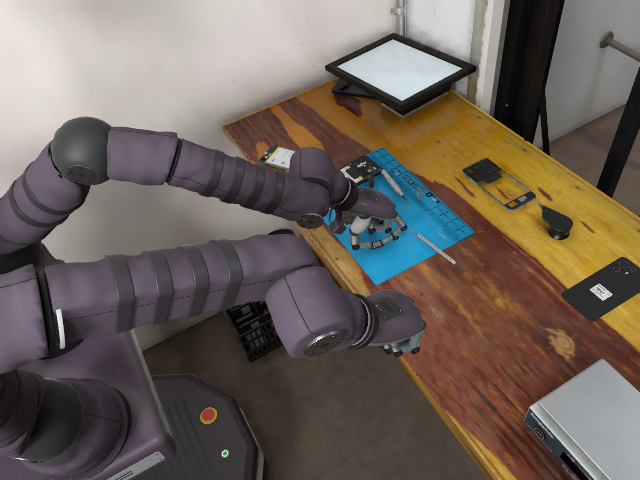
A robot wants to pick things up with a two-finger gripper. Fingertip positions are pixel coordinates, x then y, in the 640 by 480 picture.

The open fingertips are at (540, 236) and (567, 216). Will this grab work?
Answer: Yes

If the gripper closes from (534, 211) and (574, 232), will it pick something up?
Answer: Yes

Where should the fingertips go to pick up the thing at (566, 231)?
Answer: [[534, 219], [574, 233]]

